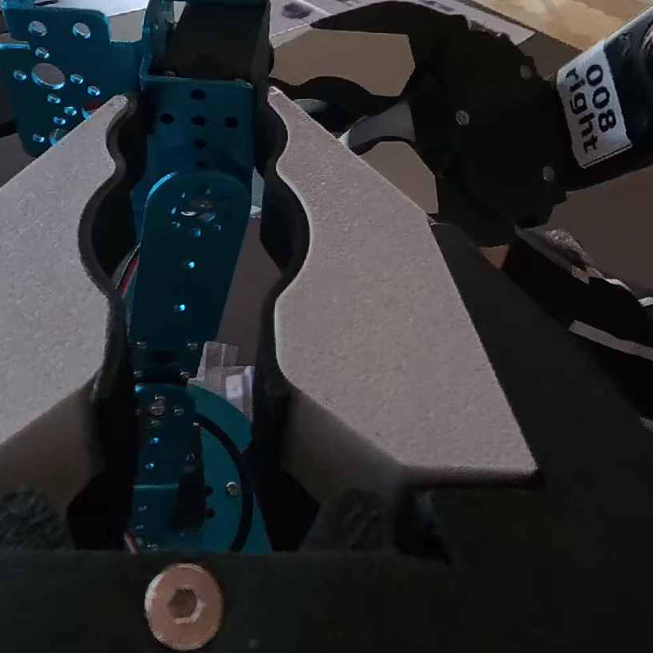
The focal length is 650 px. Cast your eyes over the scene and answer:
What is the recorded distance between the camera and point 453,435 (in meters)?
0.075

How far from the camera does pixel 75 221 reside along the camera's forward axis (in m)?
0.089

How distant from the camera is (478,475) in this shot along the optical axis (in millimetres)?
73

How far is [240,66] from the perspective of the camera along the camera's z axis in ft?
0.416

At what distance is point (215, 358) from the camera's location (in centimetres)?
46.0

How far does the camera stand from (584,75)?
240mm

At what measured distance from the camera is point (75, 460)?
2.91 inches

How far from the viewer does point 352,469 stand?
7.4 centimetres
